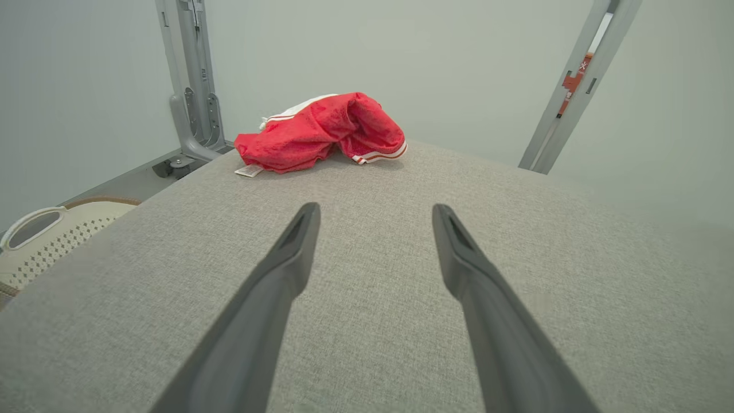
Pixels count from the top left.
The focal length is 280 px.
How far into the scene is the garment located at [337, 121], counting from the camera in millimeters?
330 millimeters
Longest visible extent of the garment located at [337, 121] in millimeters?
193 millimeters
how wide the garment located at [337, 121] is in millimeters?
75 millimeters
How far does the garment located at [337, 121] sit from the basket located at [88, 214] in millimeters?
610 millimeters
